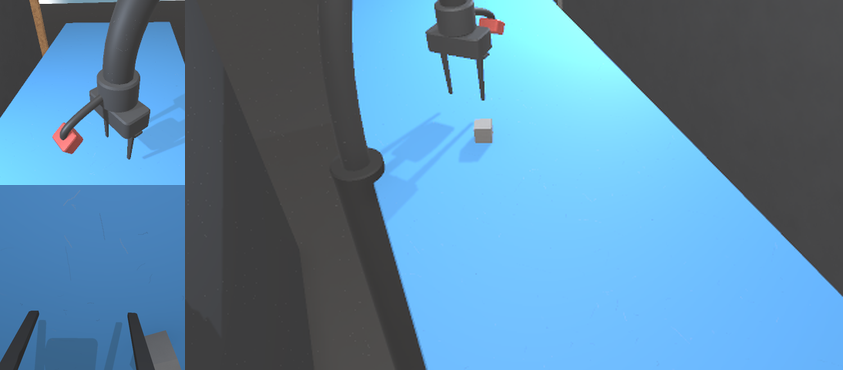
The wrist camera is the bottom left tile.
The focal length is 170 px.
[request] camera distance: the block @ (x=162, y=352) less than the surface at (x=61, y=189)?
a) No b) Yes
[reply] a
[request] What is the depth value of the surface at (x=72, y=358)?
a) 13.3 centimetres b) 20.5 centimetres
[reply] b
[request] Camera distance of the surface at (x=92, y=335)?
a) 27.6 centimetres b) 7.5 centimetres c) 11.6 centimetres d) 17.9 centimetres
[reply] d
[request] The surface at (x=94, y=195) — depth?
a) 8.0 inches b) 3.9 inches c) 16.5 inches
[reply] b
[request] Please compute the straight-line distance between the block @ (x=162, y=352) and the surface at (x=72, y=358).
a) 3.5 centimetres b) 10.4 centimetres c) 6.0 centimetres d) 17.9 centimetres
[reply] b
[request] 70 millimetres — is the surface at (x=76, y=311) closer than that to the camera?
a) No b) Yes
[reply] a
